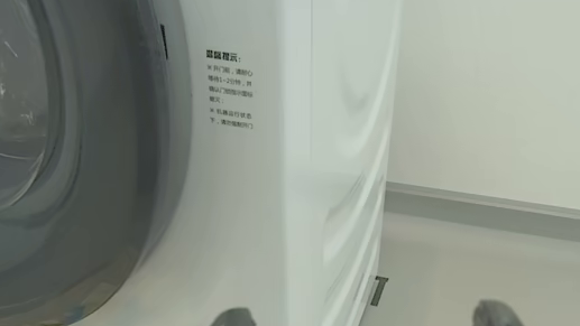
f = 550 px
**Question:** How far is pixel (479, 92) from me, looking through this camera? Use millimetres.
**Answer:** 925 millimetres.

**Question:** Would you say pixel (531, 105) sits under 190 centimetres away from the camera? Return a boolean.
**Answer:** True

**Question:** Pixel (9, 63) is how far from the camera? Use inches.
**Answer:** 18.0 inches.

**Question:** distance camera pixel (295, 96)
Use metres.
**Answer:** 0.352 metres.

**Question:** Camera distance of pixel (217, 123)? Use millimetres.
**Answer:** 365 millimetres.

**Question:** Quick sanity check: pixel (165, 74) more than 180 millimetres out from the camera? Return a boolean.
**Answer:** True

